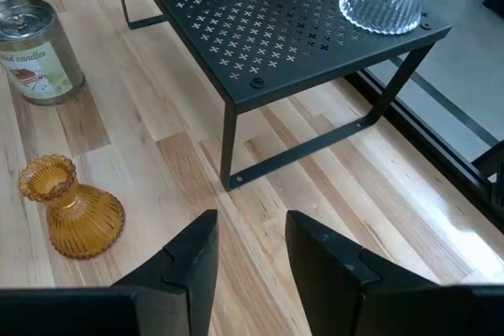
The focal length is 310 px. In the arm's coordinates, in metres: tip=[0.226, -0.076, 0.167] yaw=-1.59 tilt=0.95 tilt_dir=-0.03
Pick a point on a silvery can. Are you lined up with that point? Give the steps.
Silvery can: pixel (19, 26)
Spot straight below the gripper: (237, 309)
Offset right in the image ≈ -0.222 m
Offset up in the image ≈ 0.243 m
Image right, in the arm's axes = (cos(yaw), sin(yaw)) = (cos(-1.59), sin(-1.59)) = (-0.019, -1.000)
Image up, in the arm's axes = (-sin(yaw), cos(yaw)) = (1.000, -0.019)
Move = offset right × image right + offset up × image up = -0.222 × (-0.019, -1.000) + 0.243 × (1.000, -0.019) = (0.247, 0.217) m
Goal = tip + move = (0.226, -0.076) + (0.247, 0.217) = (0.473, 0.141) m
Length of the move = √(0.247² + 0.217²) = 0.329 m
Lined up (within 0.02 m)? 0.329 ≥ 0.02, so no
